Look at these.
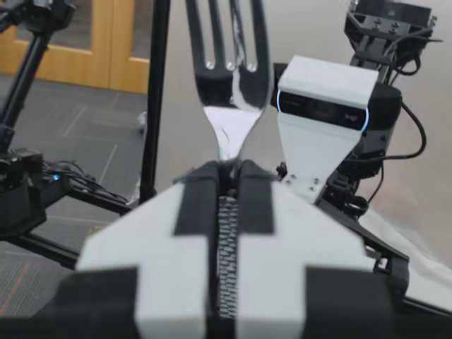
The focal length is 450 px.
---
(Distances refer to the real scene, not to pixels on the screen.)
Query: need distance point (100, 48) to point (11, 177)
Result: 2.79m
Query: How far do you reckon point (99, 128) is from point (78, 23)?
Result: 1.32m
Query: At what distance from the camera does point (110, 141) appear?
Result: 2.65m
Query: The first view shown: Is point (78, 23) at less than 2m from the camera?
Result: no
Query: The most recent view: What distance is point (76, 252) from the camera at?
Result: 0.70m
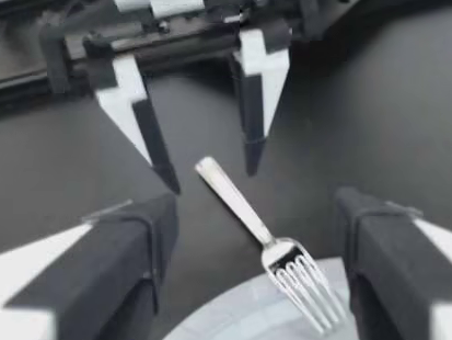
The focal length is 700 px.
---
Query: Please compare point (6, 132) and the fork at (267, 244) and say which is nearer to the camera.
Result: the fork at (267, 244)
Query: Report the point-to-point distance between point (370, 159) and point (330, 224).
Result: 0.06m
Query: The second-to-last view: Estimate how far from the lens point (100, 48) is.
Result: 3.26m
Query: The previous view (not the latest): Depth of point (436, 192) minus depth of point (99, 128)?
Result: -1.96m
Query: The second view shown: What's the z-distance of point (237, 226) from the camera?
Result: 0.48m
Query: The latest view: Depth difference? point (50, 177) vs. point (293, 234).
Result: 0.12m
